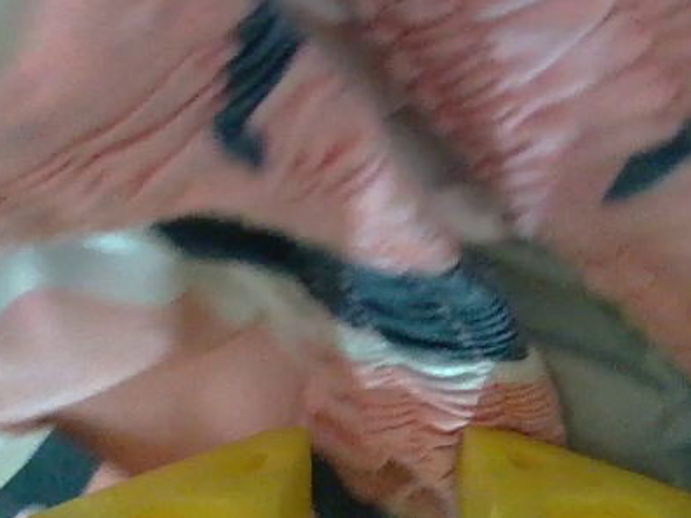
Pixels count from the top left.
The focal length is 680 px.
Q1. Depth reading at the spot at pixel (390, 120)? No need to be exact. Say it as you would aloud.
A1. Eight centimetres

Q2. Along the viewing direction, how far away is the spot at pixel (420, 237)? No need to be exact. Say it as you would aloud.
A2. Eight centimetres

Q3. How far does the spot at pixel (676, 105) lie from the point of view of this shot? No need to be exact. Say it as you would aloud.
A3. Seven centimetres

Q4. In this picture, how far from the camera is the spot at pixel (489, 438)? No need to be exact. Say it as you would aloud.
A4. Eight centimetres

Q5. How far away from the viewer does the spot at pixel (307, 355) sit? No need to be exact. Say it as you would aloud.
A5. Nine centimetres

